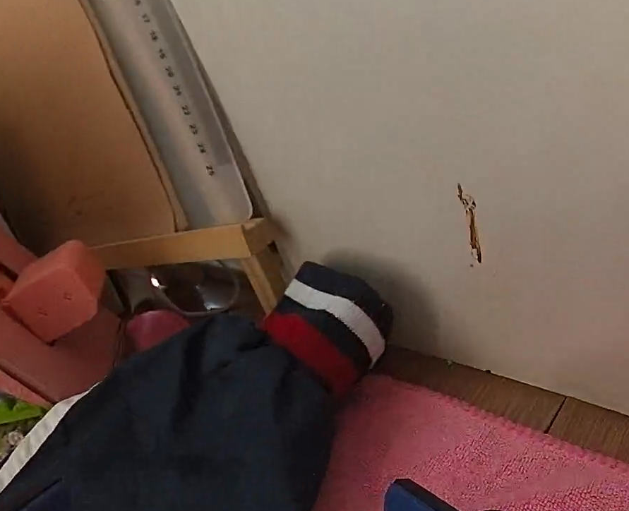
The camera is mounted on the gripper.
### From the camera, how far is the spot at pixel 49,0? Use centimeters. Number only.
23.0

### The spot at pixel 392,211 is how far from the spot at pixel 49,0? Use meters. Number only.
0.202

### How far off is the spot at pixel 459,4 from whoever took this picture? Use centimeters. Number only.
13.8

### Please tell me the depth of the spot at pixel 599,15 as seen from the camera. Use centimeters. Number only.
11.2

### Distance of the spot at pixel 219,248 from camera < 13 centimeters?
No

